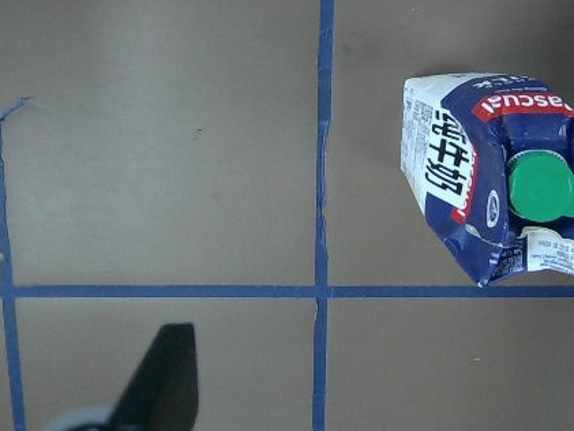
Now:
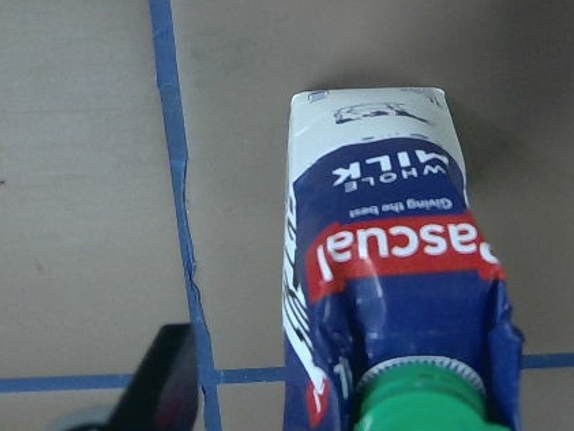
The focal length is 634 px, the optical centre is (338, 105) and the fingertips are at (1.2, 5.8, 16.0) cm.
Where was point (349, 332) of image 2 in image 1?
[502, 137]
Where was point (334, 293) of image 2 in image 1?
[494, 119]
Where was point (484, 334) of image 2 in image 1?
[569, 141]
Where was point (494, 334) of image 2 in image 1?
[573, 140]
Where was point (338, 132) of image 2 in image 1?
[462, 78]
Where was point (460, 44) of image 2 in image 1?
[516, 51]
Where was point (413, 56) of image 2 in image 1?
[485, 58]
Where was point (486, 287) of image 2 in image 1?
[568, 121]
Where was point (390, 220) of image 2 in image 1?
[518, 92]
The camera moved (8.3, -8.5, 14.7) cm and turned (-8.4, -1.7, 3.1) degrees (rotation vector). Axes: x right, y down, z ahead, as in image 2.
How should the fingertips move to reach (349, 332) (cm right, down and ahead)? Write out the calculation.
Same point in image 1: (502, 137)
Lens distortion: small
Without the rotation = (502, 137) rotated by (8.4, 1.7, -3.1) degrees = (522, 34)
Disparity in y = 34 − 332 = -298 px
Pixels from centre = 34 − 105 = -71 px
Depth = (focal length × move down − pixels from centre × move ahead) / disparity = (634 × (-8.5) − (-71) × 14.7) / (-298) = (-5389 − (-1043.7)) / (-298) = -4345.3 / (-298) = 14.6 cm
Right of the camera = (x − centre x) × depth / focal length = (349 − 338) × 14.6 / 634 = 0.3 cm
Down from the camera = (y − centre y) × depth / focal length = (332 − 105) × 14.6 / 634 = 5.2 cm
Offset = (right, down, depth) − fingertips = (0.3, 5.2, 14.6) − (1.2, 5.8, 16.0) = (-0.9, -0.6, -1.4) cm
If I closed now, would that point be between the fingertips? yes
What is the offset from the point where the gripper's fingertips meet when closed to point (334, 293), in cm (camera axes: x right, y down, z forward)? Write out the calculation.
Same point in image 1: (494, 119)
Lens distortion: small
Without the rotation = (494, 119) rotated by (8.4, 1.7, -3.1) degrees = (514, 16)
Disparity in y = 16 − 293 = -277 px
Pixels from centre = 16 − 105 = -89 px
Depth = (focal length × move down − pixels from centre × move ahead) / disparity = (634 × (-8.5) − (-89) × 14.7) / (-277) = (-5389 − (-1308.3)) / (-277) = -4080.7 / (-277) = 14.7 cm
Right of the camera = (x − centre x) × depth / focal length = (334 − 338) × 14.7 / 634 = -0.1 cm
Down from the camera = (y − centre y) × depth / focal length = (293 − 105) × 14.7 / 634 = 4.4 cm
Offset = (right, down, depth) − fingertips = (-0.1, 4.4, 14.7) − (1.2, 5.8, 16.0) = (-1.3, -1.4, -1.3) cm
If I closed now, would that point be between the fingertips? maybe
